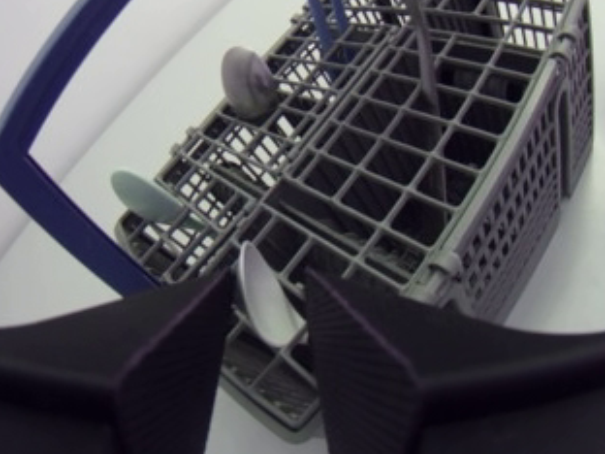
Query: Figure out whether the basket at [499, 99] or the spot at pixel [80, 179] is nearer the camera.
Result: basket at [499, 99]
Query: How far away does the pale spoon at [270, 324] sit from the point where this was shot (centimetres)? Number only.
Result: 12.3
Query: Can you tell me whether the spot at pixel [365, 49] or the spot at pixel [278, 290] is closer to the camera?
Result: spot at pixel [278, 290]
Query: How far is the spot at pixel [481, 262] from where the picture was taken (centimetres)? Number only.
Result: 14.6
Query: i need the depth for the spot at pixel [51, 257]
In centimetres, please. Number only.
Result: 47.0
Query: Of the spot at pixel [501, 70] and the spot at pixel [119, 37], which one is farther from the camera?
Result: spot at pixel [119, 37]
